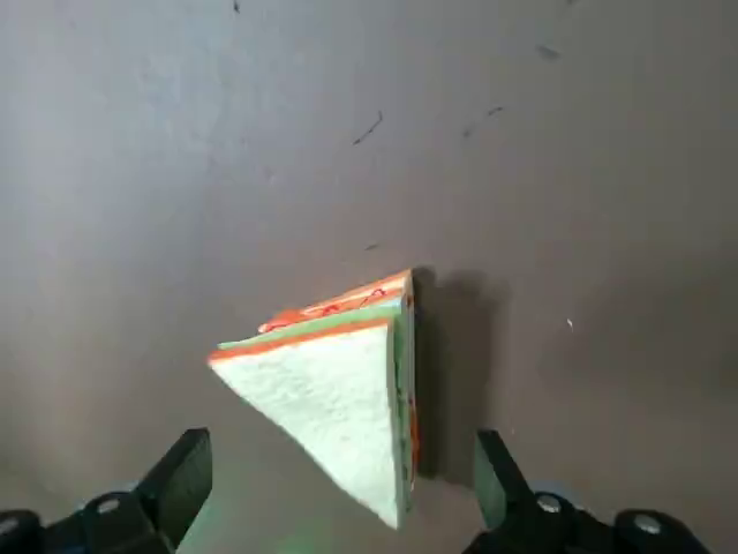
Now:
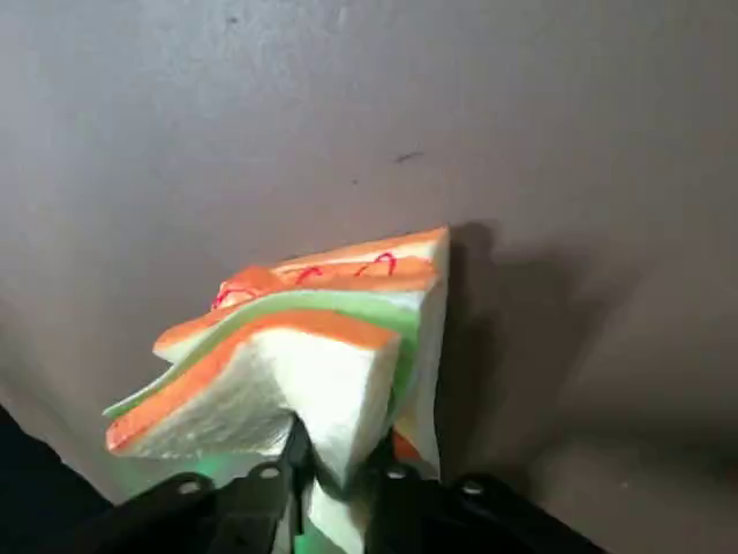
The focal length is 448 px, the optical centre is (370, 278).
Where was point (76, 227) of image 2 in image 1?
[116, 297]
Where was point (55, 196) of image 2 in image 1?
[103, 274]
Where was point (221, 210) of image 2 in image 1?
[249, 279]
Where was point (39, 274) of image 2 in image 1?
[63, 337]
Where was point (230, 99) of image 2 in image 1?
[264, 213]
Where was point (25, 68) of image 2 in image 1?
[105, 188]
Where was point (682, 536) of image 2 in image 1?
[545, 459]
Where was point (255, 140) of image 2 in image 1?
[279, 236]
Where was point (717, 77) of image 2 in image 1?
[509, 214]
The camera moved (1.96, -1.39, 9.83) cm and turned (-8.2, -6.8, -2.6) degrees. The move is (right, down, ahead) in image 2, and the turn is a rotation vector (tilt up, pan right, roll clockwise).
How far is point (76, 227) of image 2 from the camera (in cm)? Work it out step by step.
Same point in image 1: (116, 297)
Lens distortion: small
With the camera's turn undone = (116, 297) rotated by (8.2, 6.8, 2.6) degrees = (182, 224)
Shift in x = 182 - 76 = 106 px
Pixels from centre = 182 - 370 = -188 px
Depth = (focal length * move right - pixels from centre * move ahead) / shift = (448 * 1.96 - (-188) * 9.83) / 106 = (878.08 - (-1848.04)) / 106 = 2726.12 / 106 = 25.7 cm
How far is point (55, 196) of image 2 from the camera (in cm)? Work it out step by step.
Same point in image 1: (103, 274)
Lens distortion: small
With the camera's turn undone = (103, 274) rotated by (8.2, 6.8, 2.6) degrees = (170, 201)
Shift in x = 170 - 55 = 115 px
Pixels from centre = 170 - 370 = -200 px
Depth = (focal length * move right - pixels from centre * move ahead) / shift = (448 * 1.96 - (-200) * 9.83) / 115 = (878.08 - (-1966)) / 115 = 2844.08 / 115 = 24.7 cm
